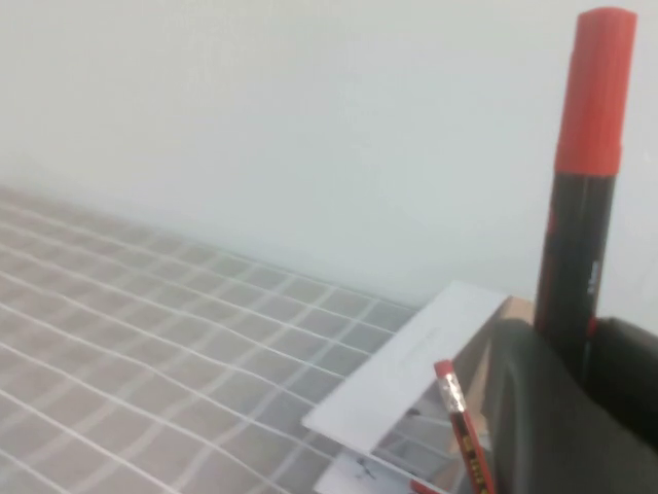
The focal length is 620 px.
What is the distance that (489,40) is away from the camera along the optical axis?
1.567 ft

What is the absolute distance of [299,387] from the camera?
504 mm

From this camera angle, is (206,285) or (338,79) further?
(206,285)

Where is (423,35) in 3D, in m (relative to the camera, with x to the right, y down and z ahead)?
(0.082, -0.176, 0.502)

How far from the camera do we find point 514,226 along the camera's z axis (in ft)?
1.74

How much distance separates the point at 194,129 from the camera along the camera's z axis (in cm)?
68.5

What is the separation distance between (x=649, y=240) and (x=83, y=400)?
0.45 metres

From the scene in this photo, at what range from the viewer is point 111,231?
2.649ft

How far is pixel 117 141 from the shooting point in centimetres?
76.2

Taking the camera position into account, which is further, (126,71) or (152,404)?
(126,71)

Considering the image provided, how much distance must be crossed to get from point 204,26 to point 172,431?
38.6 centimetres

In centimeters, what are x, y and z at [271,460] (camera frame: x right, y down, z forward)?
(-3.4, 14.2, 43.0)

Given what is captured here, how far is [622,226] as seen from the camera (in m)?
0.48

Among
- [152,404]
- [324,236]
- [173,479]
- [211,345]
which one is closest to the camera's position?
[173,479]

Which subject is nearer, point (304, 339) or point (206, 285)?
point (304, 339)

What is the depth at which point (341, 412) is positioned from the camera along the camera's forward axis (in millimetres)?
389

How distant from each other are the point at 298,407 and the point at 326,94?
284mm

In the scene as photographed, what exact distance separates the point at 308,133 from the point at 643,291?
324 mm

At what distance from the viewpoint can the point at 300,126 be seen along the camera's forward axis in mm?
607

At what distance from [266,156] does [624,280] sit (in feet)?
1.16

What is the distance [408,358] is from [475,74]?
0.23 m

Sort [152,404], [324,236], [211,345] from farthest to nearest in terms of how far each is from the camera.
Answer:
1. [324,236]
2. [211,345]
3. [152,404]

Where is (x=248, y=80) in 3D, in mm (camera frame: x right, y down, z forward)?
(-72, -171, 616)
